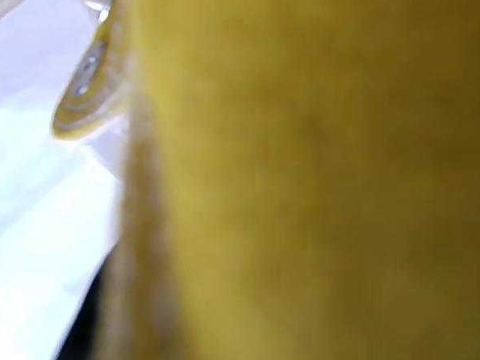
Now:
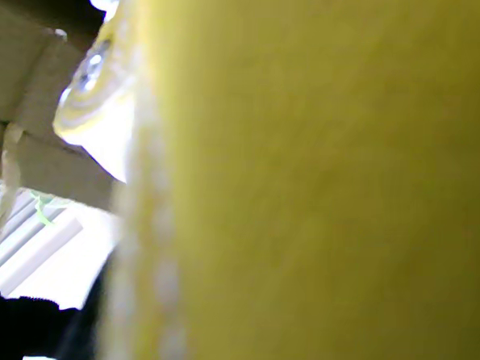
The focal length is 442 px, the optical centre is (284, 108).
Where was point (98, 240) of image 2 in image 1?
out of view
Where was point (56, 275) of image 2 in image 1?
out of view
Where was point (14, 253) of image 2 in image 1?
out of view
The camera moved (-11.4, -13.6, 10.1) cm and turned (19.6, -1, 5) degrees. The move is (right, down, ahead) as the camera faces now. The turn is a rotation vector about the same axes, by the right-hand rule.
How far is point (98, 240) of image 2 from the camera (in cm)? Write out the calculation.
Same point in image 1: out of view, so can't triangulate
Depth ~ 54.2 cm
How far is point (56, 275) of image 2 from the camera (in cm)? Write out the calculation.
Same point in image 1: out of view, so can't triangulate
Depth ~ 53.7 cm
